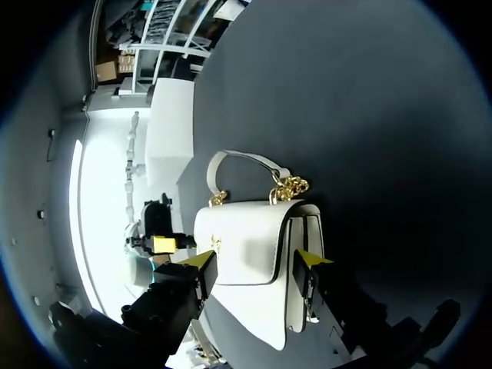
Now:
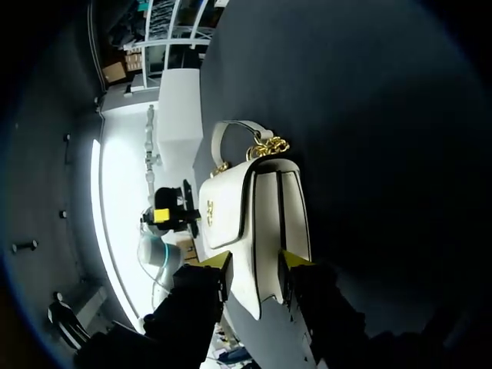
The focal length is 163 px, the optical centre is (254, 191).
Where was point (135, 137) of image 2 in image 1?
[118, 143]
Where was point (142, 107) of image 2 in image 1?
[128, 112]
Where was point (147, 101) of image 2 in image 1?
[133, 106]
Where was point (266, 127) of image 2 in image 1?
[281, 165]
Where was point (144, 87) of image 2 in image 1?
[131, 91]
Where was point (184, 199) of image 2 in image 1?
[161, 213]
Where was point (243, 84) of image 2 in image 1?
[251, 112]
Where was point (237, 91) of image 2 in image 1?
[243, 117]
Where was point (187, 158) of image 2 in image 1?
[172, 174]
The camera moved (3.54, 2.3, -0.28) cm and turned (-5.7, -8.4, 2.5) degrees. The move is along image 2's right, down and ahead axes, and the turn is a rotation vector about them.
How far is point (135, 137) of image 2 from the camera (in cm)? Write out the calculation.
Match in image 1: (118, 143)
Lens distortion: too large to triangulate
Depth ≈ 217.1 cm
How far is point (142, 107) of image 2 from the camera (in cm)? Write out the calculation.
Match in image 1: (128, 112)
Lens distortion: too large to triangulate
Depth ≈ 227.7 cm
